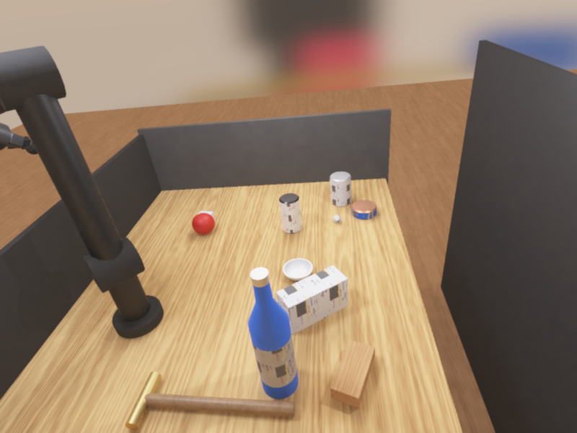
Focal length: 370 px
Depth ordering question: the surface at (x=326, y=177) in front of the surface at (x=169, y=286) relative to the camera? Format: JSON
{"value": false}
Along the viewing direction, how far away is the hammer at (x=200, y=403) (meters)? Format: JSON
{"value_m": 0.722}
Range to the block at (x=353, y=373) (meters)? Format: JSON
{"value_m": 0.732}
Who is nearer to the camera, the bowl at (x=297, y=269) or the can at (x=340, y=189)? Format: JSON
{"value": "bowl"}
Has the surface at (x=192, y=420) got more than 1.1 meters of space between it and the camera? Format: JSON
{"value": false}
